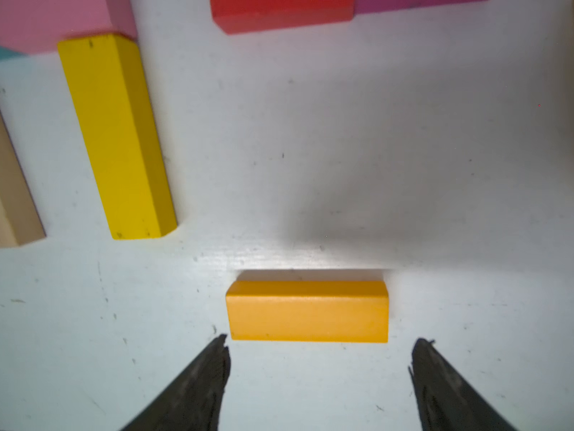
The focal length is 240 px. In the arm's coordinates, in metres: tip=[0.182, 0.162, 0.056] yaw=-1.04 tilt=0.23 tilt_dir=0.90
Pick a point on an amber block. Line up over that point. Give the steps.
Amber block: at (307, 311)
Spot straight below the gripper: (317, 300)
Error right in the image ≈ -0.005 m
Error up in the image ≈ -0.006 m
Image right, in the arm's axes = (cos(yaw), sin(yaw)) = (cos(-1.04), sin(-1.04)) = (0.506, -0.862)
Image up, in the arm's axes = (-sin(yaw), cos(yaw)) = (0.862, 0.506)
Move = error right × image right + error up × image up = -0.005 × (0.506, -0.862) + (-0.006) × (0.862, 0.506) = (-0.008, 0.001) m
Goal = tip + move = (0.182, 0.162) + (-0.008, 0.001) = (0.174, 0.163) m
Distance to move = √((-0.008)² + 0.001²) = 0.008 m
Already lined up (within 0.02 m)? 0.008 < 0.02, so yes
